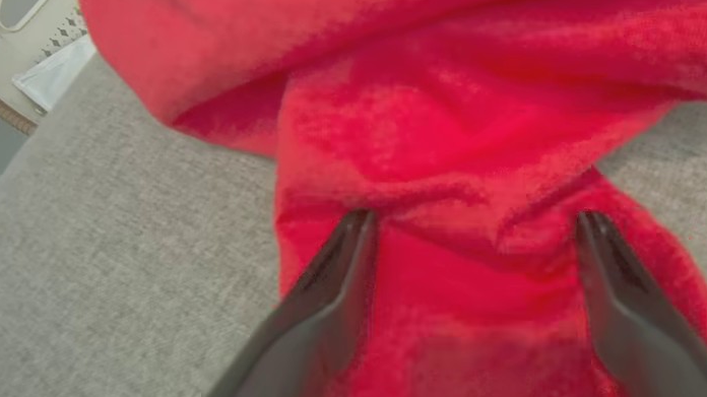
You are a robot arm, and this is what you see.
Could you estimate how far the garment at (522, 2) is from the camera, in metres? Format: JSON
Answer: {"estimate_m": 0.076}
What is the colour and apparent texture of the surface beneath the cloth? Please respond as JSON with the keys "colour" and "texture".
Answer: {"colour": "grey", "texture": "woven fabric"}
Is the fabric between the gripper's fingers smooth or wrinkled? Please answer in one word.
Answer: Wrinkled
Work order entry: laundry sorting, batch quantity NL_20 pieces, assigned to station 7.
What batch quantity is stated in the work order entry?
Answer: NL_20 pieces
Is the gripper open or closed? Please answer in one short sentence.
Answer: The gripper is open.
